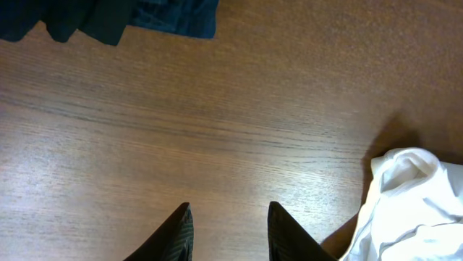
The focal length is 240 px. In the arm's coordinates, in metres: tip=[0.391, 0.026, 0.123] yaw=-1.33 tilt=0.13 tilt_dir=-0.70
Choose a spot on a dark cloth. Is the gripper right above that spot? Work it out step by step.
Dark cloth: pixel (109, 17)
Where the gripper would land: (216, 114)
Gap right in the picture ≈ -0.067 m
Gap up in the picture ≈ 0.077 m
Picture right, in the arm's axes = (cos(yaw), sin(yaw)) = (cos(-1.33), sin(-1.33)) = (0.238, -0.971)
Picture up, in the arm's axes = (-sin(yaw), cos(yaw)) = (0.971, 0.238)
Move = gap right × picture right + gap up × picture up = -0.067 × (0.238, -0.971) + 0.077 × (0.971, 0.238) = (0.059, 0.083) m
Goal = tip + move = (0.391, 0.026) + (0.059, 0.083) = (0.450, 0.109) m
Distance to move = √(0.059² + 0.083²) = 0.102 m
Lined up (within 0.02 m)? 0.102 ≥ 0.02, so no
